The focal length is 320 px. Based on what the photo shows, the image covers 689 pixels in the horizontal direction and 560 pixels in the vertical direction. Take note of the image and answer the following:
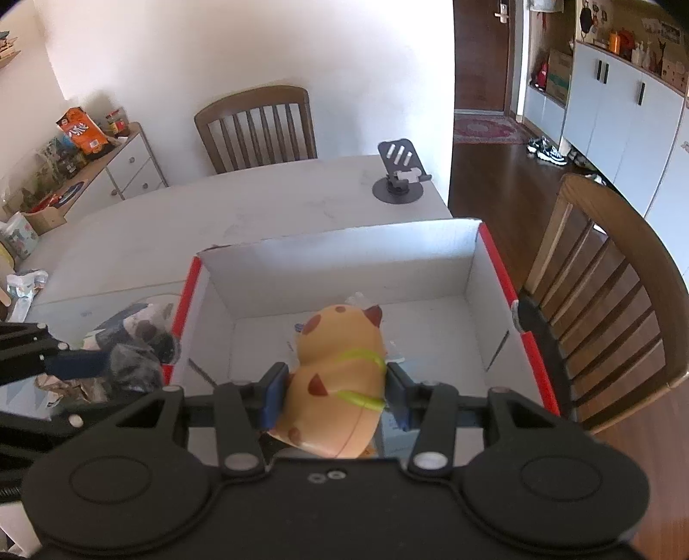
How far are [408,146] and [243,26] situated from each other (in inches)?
35.99

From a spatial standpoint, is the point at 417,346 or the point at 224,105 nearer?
the point at 417,346

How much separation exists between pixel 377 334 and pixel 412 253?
189mm

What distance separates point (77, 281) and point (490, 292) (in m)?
0.704

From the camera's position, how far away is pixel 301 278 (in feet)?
1.068

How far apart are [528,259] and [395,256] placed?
1350 millimetres

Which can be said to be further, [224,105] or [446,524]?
[224,105]

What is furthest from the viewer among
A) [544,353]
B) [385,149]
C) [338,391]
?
[544,353]

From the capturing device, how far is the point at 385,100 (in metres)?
1.065

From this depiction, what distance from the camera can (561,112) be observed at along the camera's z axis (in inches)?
66.65

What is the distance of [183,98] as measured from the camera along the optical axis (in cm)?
99.6

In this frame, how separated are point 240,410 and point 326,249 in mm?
235

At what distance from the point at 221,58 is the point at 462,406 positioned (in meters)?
1.300

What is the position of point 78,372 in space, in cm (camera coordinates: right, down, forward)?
(-15.6, 4.7, 14.1)

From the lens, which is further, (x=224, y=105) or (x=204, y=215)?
(x=224, y=105)

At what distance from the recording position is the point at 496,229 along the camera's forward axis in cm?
147.7

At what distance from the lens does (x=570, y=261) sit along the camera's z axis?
1.825ft

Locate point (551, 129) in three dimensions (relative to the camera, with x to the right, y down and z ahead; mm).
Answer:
(1729, -1333, 1910)

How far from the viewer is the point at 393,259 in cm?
30.9

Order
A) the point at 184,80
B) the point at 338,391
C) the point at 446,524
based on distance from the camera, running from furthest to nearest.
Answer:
the point at 184,80
the point at 338,391
the point at 446,524

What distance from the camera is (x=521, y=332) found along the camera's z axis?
0.207 metres

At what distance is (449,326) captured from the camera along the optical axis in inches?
13.01

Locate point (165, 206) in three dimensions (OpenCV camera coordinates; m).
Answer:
(-0.362, -0.183, 0.583)
